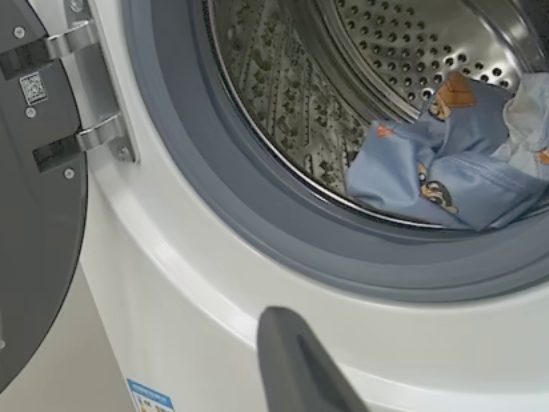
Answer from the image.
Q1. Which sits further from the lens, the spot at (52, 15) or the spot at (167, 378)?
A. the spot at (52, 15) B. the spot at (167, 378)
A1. B

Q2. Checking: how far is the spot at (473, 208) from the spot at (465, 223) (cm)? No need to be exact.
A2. 1cm

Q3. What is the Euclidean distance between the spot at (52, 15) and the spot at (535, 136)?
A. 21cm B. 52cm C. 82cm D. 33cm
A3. D

